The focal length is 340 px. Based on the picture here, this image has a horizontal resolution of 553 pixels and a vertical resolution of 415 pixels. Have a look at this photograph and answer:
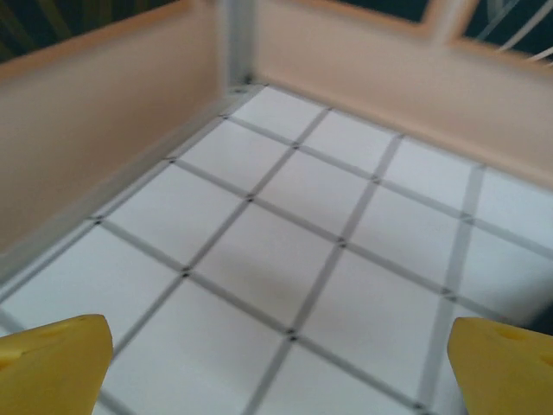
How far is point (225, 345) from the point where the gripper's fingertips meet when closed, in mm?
169

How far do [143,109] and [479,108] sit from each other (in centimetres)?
39.2

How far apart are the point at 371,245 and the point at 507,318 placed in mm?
123

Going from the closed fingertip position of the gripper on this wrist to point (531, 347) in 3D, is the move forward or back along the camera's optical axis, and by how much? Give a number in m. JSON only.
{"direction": "back", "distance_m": 0.021}

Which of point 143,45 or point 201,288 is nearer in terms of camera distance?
point 201,288

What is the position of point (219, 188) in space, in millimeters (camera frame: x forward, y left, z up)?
(347, 56, 22)

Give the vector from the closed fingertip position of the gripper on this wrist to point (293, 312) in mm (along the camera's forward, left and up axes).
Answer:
(173, -13, -46)

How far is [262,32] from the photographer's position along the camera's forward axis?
1.571ft

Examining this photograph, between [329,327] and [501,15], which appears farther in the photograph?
[501,15]

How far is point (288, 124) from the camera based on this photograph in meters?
0.428

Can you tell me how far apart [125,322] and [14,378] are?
0.672 ft

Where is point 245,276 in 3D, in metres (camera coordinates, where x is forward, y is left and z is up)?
(0.284, 0.024, -0.055)

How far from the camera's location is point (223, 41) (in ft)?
1.523

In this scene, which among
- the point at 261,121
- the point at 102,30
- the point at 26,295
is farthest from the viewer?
the point at 261,121

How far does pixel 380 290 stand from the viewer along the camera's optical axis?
0.286 m

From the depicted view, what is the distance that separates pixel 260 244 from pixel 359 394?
14.0 centimetres

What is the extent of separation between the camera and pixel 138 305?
10.18 inches

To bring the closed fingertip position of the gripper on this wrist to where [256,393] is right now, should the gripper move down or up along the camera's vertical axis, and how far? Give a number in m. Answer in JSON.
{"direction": "down", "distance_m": 0.089}

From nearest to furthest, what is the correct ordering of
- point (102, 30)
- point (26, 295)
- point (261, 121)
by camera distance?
point (26, 295), point (102, 30), point (261, 121)

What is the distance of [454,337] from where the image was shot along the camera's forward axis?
9.3cm

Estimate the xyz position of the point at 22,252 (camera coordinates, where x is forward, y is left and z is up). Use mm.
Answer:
(279, 208, -36)

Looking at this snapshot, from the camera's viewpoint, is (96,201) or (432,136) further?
(432,136)

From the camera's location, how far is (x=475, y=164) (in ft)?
1.340

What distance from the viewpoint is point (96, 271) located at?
27.4cm

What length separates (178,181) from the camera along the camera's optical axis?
1.138 ft

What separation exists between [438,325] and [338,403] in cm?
10.4

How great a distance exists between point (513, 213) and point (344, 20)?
0.974 feet
